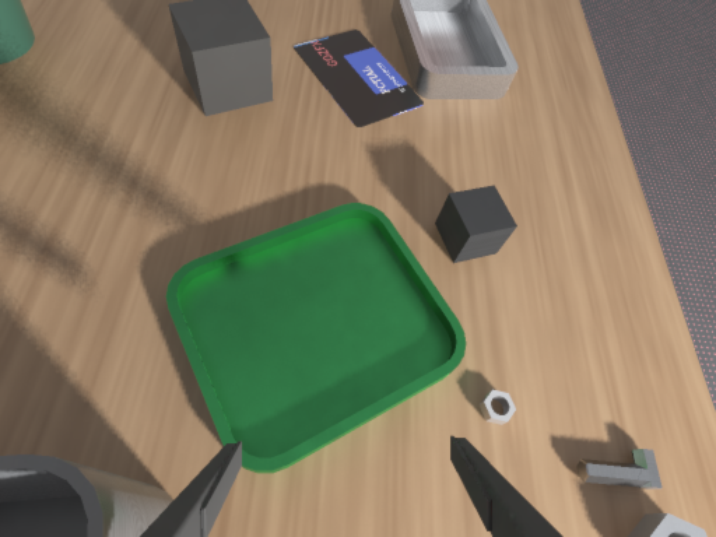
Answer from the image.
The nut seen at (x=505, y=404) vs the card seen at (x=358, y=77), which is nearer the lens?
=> nut
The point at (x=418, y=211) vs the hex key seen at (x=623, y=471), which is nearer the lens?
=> hex key seen at (x=623, y=471)
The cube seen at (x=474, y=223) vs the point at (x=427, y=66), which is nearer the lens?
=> cube seen at (x=474, y=223)
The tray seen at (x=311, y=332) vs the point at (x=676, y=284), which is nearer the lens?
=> tray seen at (x=311, y=332)
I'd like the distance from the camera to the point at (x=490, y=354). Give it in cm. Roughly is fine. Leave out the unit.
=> 22
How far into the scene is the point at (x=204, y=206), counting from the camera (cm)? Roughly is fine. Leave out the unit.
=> 24
